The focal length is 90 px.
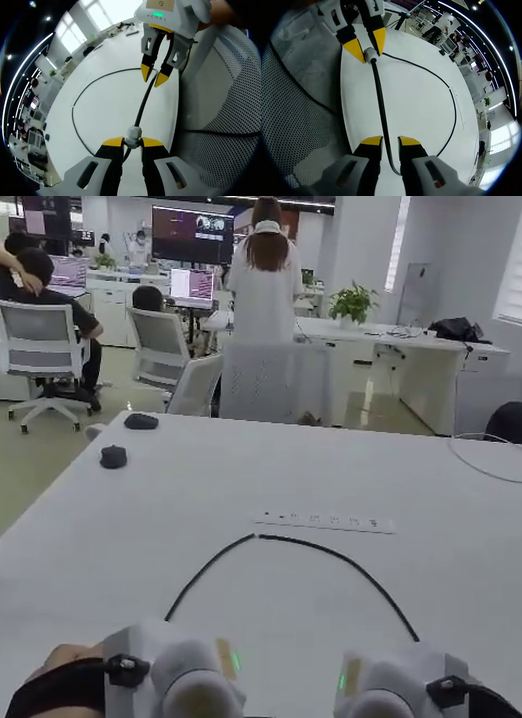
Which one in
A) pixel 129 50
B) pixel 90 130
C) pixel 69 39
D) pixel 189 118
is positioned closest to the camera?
pixel 189 118

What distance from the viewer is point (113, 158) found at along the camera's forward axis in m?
0.063

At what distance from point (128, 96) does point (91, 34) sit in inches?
110.23

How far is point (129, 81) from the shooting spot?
0.344 m

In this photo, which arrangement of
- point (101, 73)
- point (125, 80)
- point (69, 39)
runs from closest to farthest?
point (125, 80) < point (101, 73) < point (69, 39)

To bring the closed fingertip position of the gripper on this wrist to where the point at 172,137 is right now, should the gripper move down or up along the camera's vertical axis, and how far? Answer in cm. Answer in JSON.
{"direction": "down", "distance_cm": 3.6}

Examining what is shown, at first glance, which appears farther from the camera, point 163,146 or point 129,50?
point 129,50

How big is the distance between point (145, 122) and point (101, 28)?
273.6 centimetres

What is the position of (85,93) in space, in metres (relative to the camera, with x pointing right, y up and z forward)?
(-0.259, 0.028, 0.436)

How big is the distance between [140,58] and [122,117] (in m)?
0.319

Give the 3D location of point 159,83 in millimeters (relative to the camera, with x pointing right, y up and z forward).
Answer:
(56, 31, 167)

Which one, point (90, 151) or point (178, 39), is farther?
point (90, 151)

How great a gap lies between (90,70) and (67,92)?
0.290 m

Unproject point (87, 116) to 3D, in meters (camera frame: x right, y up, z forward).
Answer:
(-0.192, -0.077, 0.333)

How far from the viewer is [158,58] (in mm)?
363

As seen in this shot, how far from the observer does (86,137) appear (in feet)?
0.907

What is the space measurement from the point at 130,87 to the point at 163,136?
0.210m

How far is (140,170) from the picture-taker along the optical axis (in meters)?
0.160

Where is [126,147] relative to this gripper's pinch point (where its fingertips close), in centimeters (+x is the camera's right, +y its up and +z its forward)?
(-1.9, -7.4, 9.4)

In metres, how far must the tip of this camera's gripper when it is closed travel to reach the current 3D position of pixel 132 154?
0.116

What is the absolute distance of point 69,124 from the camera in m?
0.357

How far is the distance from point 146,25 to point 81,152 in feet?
1.388

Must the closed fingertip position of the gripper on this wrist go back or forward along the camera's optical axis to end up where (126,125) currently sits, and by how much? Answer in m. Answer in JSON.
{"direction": "forward", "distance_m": 0.130}

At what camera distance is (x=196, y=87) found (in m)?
0.175

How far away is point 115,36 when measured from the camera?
111.4 centimetres

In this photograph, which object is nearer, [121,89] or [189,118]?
[189,118]

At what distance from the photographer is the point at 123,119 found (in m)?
0.261
